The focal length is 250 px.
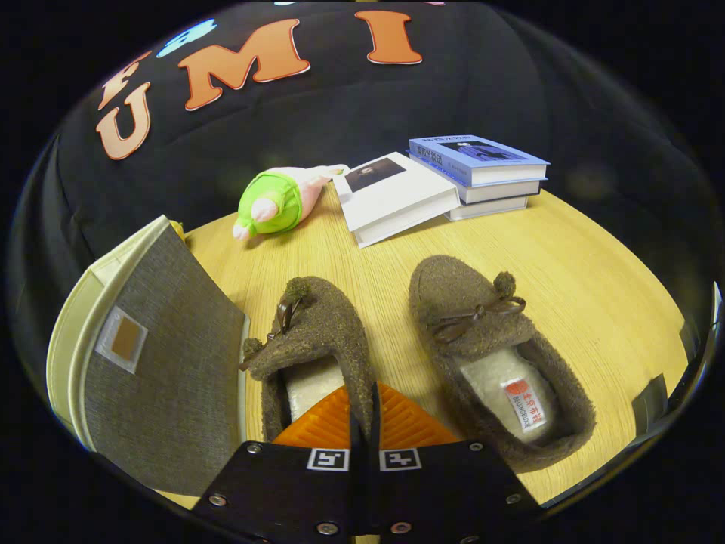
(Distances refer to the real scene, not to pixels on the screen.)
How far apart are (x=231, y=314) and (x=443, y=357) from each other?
0.213 meters

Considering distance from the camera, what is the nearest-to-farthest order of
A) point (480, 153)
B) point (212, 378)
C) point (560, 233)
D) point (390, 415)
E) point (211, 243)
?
point (390, 415) < point (212, 378) < point (560, 233) < point (480, 153) < point (211, 243)

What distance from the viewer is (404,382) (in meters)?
0.182

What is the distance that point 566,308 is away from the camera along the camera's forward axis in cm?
19.1

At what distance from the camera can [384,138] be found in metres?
0.589

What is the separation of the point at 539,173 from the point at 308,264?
1.303ft

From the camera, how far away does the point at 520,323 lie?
12.9 centimetres

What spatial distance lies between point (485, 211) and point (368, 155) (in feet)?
1.364

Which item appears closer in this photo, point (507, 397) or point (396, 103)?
point (507, 397)

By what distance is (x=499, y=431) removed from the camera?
0.300 feet

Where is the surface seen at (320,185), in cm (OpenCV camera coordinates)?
(-6.8, -16.1, 37.4)

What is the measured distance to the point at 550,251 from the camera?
26.0cm

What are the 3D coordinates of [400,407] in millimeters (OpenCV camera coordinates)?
(19, 76, 103)

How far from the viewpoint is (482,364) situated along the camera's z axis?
0.134m

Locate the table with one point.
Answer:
(593,295)

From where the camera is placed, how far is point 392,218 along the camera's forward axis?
32.7cm

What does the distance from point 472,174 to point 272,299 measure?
0.322 metres

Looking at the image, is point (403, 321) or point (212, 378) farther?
point (403, 321)
